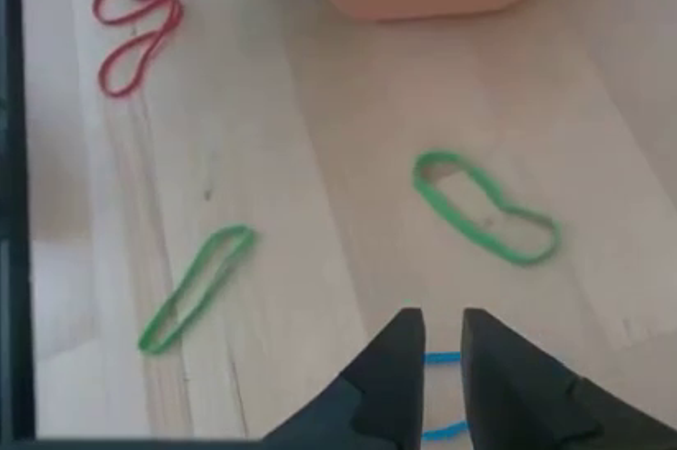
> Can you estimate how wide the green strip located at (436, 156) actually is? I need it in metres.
Close to 0.026 m.
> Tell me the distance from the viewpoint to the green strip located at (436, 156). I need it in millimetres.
It's roughly 257 mm from the lens.
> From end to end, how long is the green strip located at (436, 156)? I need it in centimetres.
I'd put the green strip located at (436, 156) at 7.7 cm.
